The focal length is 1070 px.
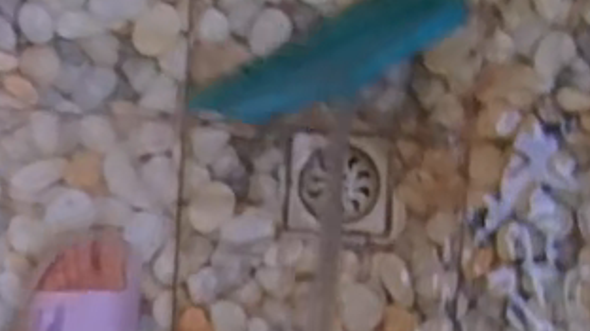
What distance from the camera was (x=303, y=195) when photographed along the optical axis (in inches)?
46.61

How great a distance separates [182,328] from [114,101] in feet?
0.862

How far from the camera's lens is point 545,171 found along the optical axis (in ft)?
3.963

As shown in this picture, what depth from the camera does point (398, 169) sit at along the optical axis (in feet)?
3.903

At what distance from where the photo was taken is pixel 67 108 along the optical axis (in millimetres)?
1167

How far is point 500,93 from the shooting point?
1.193m

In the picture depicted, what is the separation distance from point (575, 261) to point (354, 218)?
0.262 m

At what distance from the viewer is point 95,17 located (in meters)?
1.158

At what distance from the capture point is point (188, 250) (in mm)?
1188

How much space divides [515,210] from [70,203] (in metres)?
0.495

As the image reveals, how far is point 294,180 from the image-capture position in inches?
46.63

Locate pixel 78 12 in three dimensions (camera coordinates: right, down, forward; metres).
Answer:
(-0.230, -0.163, 1.156)

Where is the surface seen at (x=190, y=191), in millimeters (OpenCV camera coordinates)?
(-114, 29, 1176)

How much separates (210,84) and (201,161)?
0.279 feet

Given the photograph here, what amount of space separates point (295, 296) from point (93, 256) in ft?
0.744

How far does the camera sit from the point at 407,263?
1.205 metres

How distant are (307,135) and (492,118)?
20.9 cm

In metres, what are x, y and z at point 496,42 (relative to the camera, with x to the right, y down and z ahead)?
(0.223, -0.136, 1.182)
